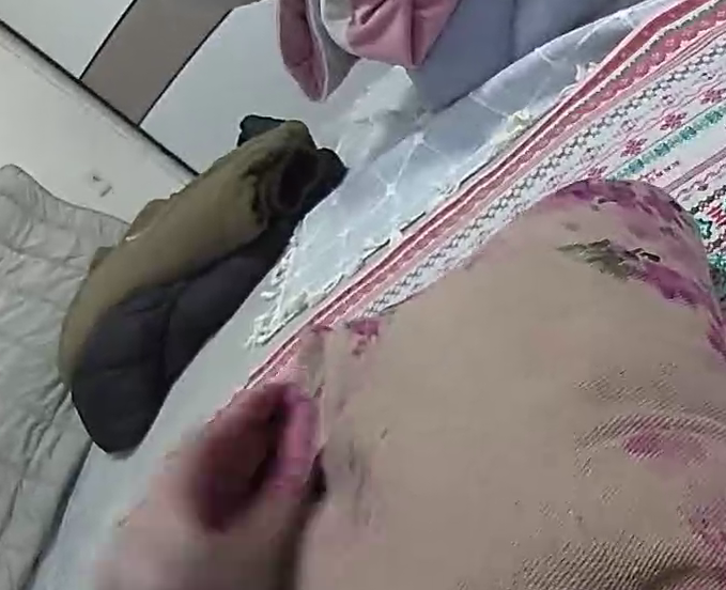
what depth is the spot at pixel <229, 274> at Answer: about 905 mm
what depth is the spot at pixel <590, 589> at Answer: about 110 mm
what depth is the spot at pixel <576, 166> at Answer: about 387 mm
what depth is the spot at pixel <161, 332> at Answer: about 940 mm
